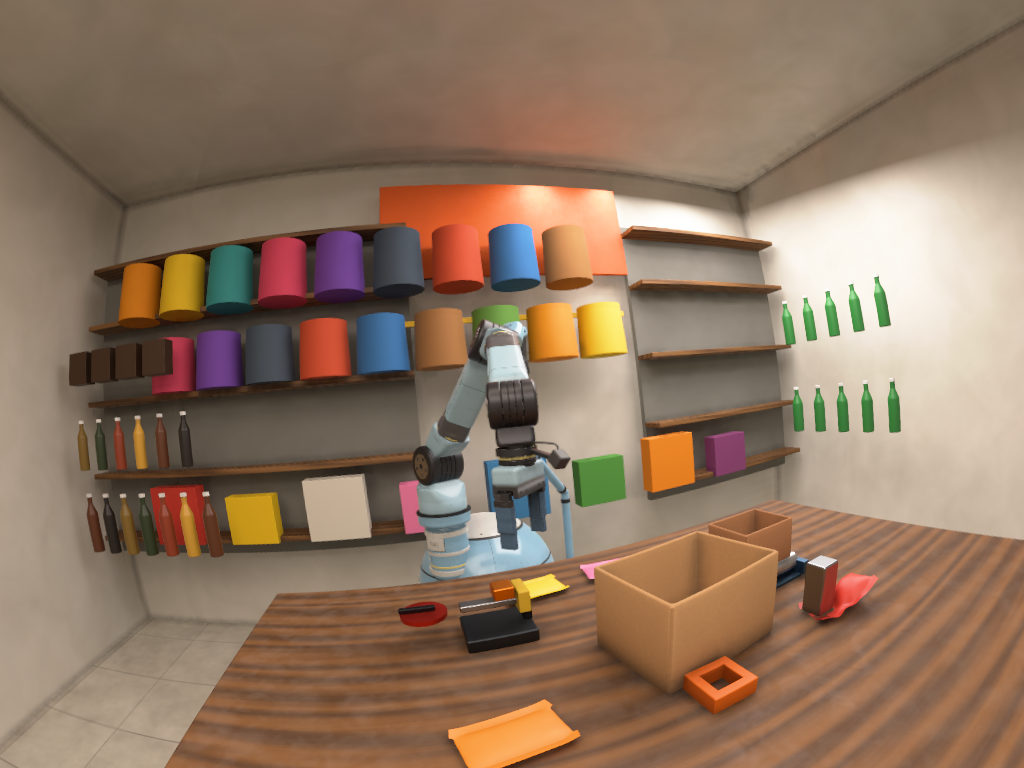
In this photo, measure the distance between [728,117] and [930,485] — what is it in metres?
2.456

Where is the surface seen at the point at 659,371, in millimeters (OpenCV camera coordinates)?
(898, -76, 2516)

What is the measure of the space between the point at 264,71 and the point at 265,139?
54.7 cm

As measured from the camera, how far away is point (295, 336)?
2.042m

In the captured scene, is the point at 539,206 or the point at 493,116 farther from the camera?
the point at 539,206

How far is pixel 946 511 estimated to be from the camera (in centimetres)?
144.7

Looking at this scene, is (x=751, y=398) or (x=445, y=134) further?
(x=751, y=398)

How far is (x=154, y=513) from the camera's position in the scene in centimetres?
161.0

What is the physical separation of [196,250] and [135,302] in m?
0.436

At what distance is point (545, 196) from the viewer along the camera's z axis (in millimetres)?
2417

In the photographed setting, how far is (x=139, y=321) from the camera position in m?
1.670

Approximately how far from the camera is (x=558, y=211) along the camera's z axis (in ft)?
7.968

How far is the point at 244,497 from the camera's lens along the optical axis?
1752 mm

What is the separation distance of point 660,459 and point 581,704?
1.972 metres

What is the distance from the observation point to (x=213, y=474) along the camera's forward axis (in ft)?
5.723

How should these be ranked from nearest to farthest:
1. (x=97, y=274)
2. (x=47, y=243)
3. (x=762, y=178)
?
1. (x=47, y=243)
2. (x=97, y=274)
3. (x=762, y=178)

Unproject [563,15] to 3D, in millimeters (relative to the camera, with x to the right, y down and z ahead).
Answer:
(209, -1497, 1289)

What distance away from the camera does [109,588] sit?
1476 millimetres

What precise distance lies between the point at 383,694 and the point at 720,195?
143.10 inches

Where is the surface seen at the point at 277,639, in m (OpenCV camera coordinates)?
(-0.430, 0.469, 0.611)

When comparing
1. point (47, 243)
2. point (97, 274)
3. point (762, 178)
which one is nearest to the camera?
point (47, 243)

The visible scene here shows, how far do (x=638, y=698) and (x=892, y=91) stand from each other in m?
3.072
